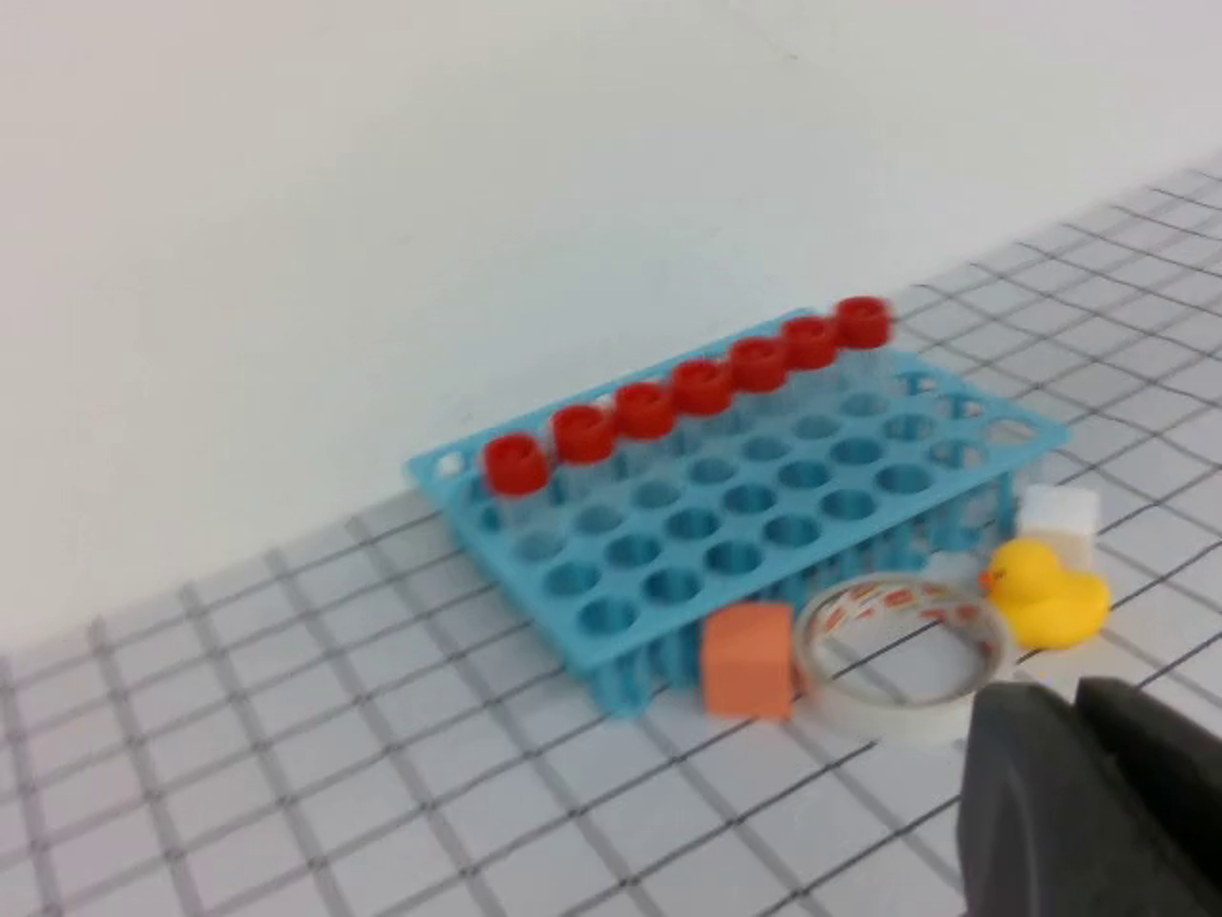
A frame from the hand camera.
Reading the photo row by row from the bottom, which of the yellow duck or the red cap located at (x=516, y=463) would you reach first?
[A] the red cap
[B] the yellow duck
[B]
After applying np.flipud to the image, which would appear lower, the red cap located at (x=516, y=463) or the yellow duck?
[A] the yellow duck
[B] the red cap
[B]
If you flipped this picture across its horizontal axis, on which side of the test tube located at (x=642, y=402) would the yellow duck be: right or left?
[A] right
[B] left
[A]
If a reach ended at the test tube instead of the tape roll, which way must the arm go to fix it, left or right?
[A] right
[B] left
[A]
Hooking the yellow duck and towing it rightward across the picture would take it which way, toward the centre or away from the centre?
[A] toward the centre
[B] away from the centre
[B]
